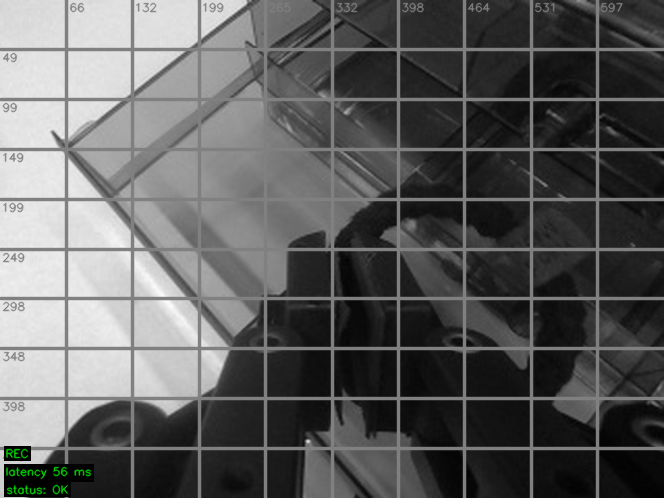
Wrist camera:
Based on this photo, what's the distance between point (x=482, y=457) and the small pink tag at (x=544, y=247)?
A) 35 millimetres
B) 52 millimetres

B

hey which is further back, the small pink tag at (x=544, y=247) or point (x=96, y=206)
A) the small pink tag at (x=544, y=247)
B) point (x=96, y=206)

B

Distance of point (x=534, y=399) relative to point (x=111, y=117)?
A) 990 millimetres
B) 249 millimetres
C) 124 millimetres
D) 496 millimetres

C

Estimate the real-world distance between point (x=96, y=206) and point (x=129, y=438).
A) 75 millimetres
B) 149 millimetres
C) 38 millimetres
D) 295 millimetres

B

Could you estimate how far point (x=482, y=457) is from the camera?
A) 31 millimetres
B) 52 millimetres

B

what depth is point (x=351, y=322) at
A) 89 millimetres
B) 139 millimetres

A

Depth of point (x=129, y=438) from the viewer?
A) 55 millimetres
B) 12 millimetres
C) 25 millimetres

A

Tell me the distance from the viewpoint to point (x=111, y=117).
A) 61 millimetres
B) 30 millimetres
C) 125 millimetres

C

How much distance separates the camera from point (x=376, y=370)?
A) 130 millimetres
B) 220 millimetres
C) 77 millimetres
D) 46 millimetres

C

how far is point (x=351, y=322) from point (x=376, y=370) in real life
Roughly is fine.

14 millimetres

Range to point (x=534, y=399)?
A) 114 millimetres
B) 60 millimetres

B

